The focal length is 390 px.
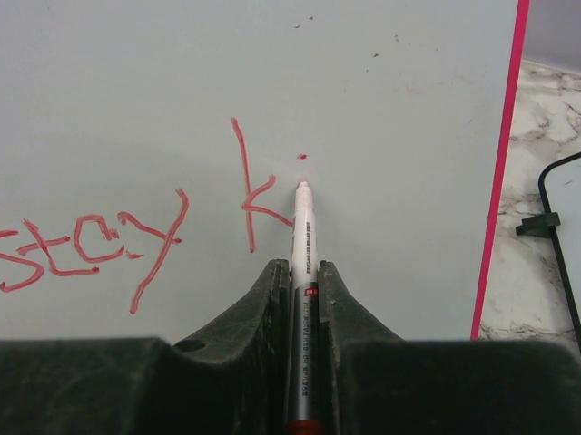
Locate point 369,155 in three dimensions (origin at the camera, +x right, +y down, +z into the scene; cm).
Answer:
(4.0, -3.1, 19.6)

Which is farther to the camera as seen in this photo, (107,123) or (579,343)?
(579,343)

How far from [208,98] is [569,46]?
50.8 cm

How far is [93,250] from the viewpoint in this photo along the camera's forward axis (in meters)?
0.19

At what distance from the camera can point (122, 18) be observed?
0.509 ft

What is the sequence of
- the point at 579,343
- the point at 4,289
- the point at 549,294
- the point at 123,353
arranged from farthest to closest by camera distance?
the point at 549,294
the point at 579,343
the point at 4,289
the point at 123,353

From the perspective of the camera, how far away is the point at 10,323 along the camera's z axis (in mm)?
205

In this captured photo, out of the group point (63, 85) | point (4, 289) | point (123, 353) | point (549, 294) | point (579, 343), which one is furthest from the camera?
point (549, 294)

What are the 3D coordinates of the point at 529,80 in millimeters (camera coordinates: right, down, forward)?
(296, -170, 462)

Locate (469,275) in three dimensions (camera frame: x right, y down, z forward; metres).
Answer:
(0.115, 0.038, 0.243)

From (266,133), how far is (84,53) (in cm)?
7.8

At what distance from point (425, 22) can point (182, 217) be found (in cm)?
14.5

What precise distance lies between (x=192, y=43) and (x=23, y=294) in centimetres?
14.5

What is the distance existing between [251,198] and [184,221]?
3.4cm

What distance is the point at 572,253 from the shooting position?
327 mm

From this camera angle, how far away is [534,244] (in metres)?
0.37

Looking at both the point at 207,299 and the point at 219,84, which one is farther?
the point at 207,299

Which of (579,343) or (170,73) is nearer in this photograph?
(170,73)

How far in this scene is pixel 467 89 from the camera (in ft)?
0.62

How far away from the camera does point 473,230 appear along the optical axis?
0.746ft

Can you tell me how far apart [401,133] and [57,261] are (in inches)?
7.00

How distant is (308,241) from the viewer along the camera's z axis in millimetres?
153

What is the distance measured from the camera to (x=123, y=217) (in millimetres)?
189
